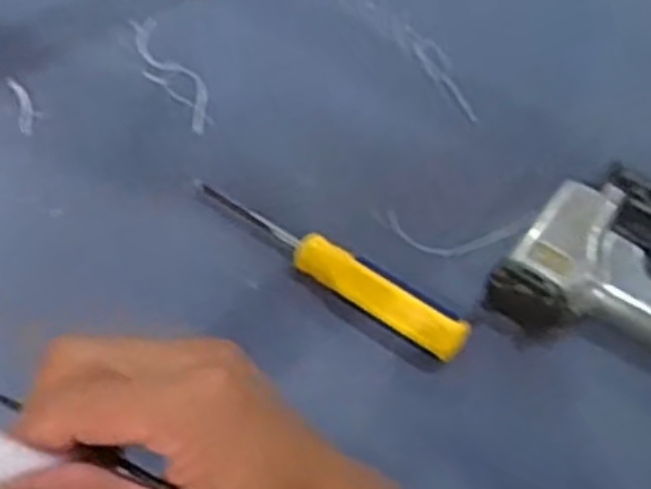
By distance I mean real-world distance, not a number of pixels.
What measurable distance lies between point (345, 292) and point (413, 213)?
81mm

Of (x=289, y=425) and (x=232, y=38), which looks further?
(x=232, y=38)

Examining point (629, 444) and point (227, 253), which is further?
point (227, 253)

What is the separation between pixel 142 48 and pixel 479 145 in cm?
26.0

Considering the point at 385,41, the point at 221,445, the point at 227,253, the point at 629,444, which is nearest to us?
the point at 221,445

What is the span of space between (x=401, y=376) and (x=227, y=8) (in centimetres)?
34.5

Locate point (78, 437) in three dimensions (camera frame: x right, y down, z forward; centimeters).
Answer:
(-7.5, 5.9, 27.2)

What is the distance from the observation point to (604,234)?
56.0cm

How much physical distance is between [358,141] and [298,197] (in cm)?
6.0

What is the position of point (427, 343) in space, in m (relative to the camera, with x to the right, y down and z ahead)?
(0.060, 0.058, 0.532)

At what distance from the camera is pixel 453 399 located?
0.523 m

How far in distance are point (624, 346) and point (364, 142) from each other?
0.706 ft

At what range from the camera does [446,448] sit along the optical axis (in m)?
0.515

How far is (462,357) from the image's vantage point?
533mm

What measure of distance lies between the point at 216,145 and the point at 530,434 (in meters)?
0.283

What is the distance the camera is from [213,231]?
0.589 m

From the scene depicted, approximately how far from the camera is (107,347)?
0.294 meters

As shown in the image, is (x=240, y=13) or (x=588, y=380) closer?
(x=588, y=380)

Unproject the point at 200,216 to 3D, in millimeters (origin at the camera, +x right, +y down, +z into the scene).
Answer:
(-81, -17, 597)

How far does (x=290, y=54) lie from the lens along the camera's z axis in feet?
2.219

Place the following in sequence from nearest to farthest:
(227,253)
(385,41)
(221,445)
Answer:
(221,445), (227,253), (385,41)

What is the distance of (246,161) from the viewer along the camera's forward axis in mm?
623

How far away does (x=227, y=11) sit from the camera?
72.3 centimetres
